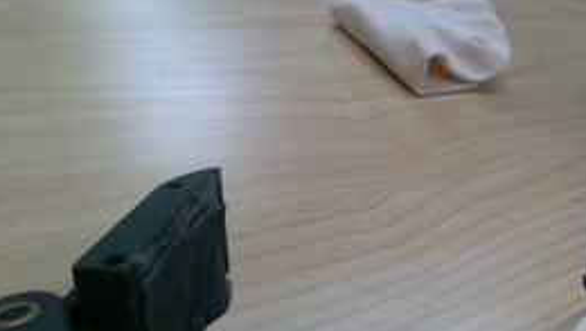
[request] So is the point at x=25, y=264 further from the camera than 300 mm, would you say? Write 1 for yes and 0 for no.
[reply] 0
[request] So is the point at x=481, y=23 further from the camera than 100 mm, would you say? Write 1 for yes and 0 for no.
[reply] 1
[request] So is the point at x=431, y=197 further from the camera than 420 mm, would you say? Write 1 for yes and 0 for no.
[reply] 0
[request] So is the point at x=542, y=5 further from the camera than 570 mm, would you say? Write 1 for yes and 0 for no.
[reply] 0
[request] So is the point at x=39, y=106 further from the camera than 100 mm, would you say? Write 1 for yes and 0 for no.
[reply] 1
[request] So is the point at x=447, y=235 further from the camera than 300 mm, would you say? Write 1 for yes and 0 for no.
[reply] 0
